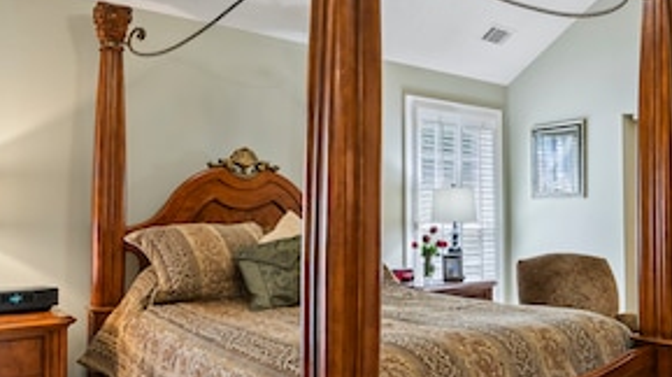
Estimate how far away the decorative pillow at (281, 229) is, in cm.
379.5
